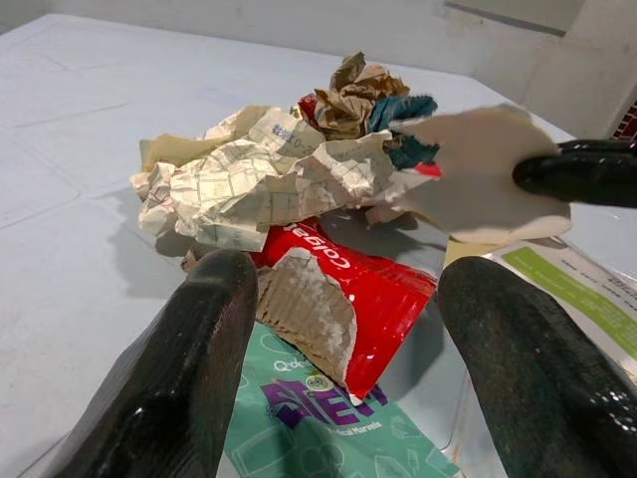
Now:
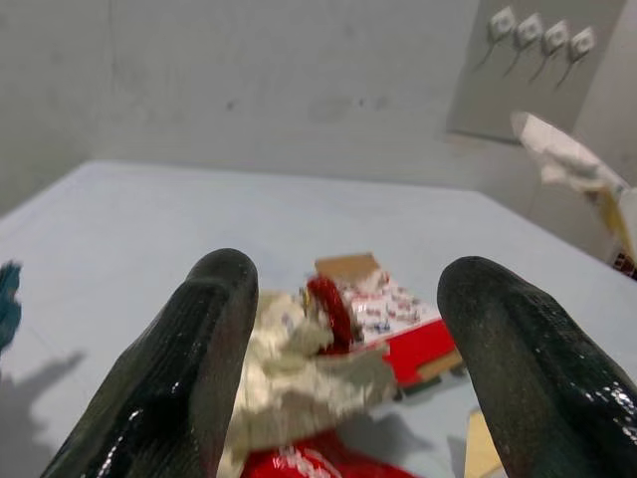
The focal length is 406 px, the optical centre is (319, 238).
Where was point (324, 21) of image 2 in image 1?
out of view
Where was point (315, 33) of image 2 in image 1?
out of view
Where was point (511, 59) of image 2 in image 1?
out of view
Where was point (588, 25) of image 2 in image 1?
out of view
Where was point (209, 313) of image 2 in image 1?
on the gripper
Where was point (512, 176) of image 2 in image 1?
[506, 61]
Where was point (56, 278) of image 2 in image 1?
[37, 105]
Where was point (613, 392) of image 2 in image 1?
on the gripper
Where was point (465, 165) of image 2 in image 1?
[460, 46]
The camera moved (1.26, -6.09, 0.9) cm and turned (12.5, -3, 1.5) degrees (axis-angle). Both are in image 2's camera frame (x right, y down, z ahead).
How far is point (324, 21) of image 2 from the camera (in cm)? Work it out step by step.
In image 1: out of view, so can't triangulate
Estimated depth ≈ 81.5 cm
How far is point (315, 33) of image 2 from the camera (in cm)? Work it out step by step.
In image 1: out of view, so can't triangulate
Estimated depth ≈ 81.8 cm
